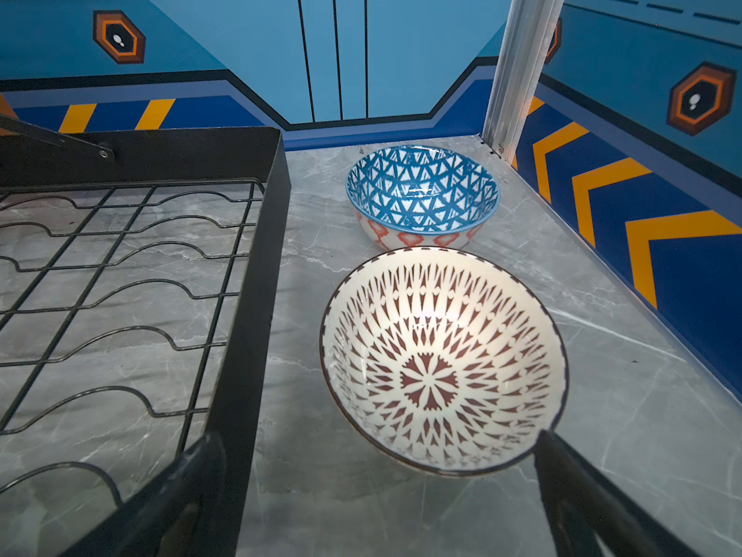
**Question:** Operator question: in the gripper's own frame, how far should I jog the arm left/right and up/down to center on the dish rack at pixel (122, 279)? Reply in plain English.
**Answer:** The sideways and vertical offset from the gripper's axis to the dish rack at pixel (122, 279) is 193 mm left and 28 mm down.

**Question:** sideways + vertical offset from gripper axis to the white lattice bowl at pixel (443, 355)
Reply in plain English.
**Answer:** To center the white lattice bowl at pixel (443, 355) on the tool axis, the gripper moves 42 mm right and 44 mm down.

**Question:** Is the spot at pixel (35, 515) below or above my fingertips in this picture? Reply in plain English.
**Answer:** In the picture, the spot at pixel (35, 515) is below the fingertips.

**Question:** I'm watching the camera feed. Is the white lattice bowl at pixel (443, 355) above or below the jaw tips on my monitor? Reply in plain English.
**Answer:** The white lattice bowl at pixel (443, 355) appears above the jaw tips in the photo.

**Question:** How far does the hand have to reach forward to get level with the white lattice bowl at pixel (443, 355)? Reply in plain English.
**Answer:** Along the tool axis, the white lattice bowl at pixel (443, 355) sits beyond the tool tip by 89 mm.

